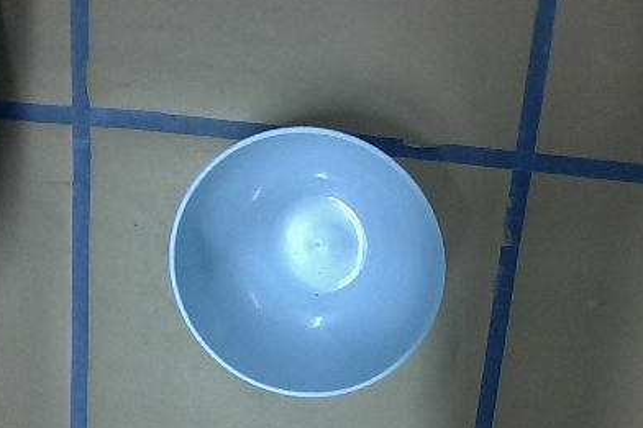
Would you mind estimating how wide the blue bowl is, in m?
0.134 m

